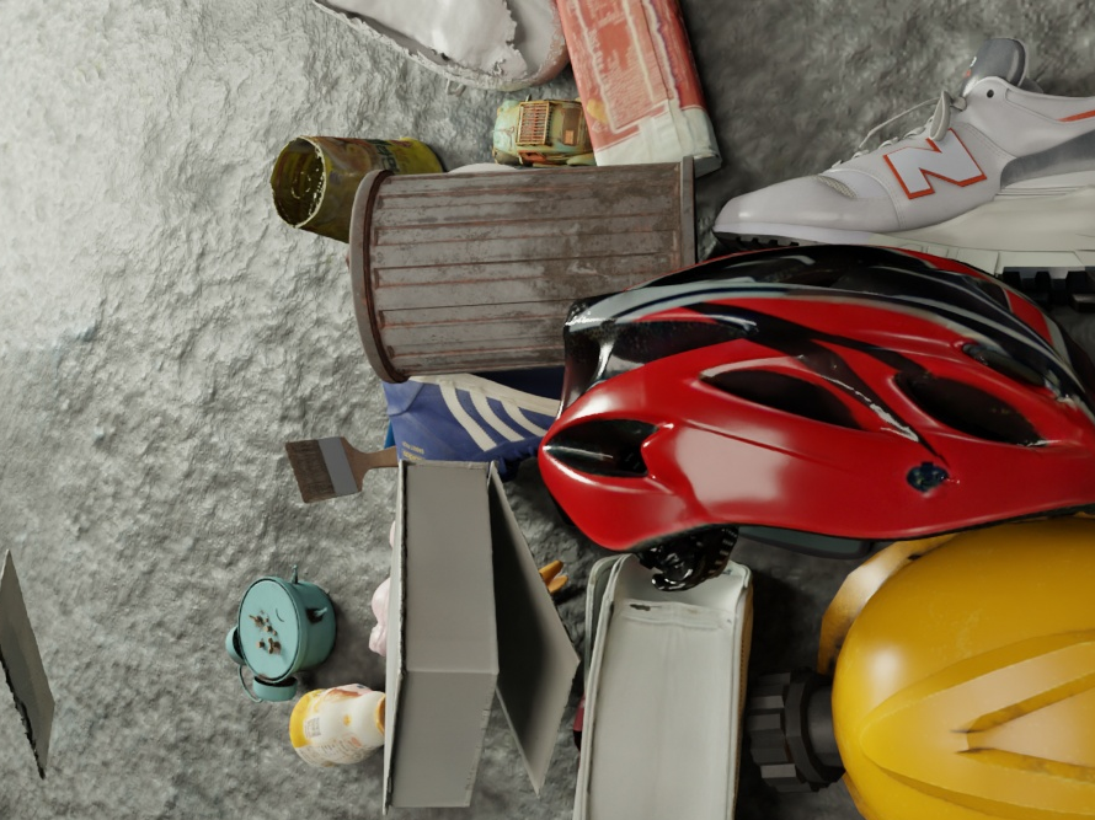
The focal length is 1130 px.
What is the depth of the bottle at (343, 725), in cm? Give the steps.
Endpoints: (289, 725), (384, 725)
Physical span ≈ 7.5 cm
Apparent span = 384 - 289 = 95 px
Distance = focal length · physical span / apparent span = 1130 · 7.5 / 95 = 89.2 cm
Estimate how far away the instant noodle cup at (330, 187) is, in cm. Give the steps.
Endpoints: (273, 165), (443, 171)
Physical span ≈ 13.2 cm
Apparent span = √((443 - 273)² + (171 - 165)²) = 170 px
Distance = focal length · physical span / apparent span = 1130 · 13.2 / 170 = 87.7 cm
